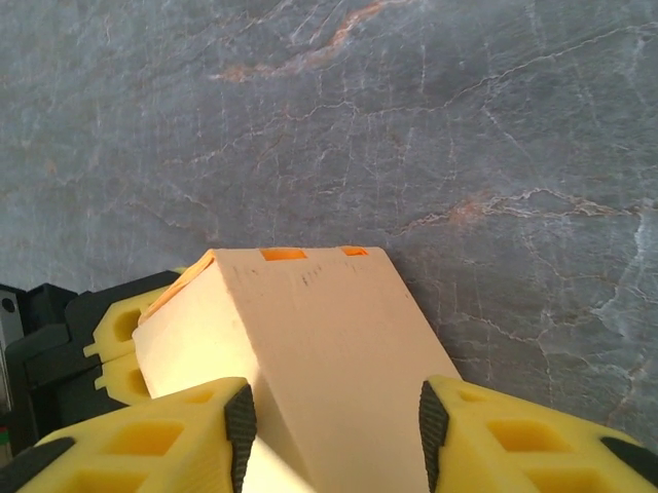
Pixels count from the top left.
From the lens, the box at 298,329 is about 112 mm away.
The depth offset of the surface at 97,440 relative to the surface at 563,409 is -93 mm.
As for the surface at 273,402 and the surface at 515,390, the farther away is the surface at 515,390.
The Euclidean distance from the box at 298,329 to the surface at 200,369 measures 29 mm.
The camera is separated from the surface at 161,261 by 285 mm.
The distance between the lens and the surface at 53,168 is 366 mm.
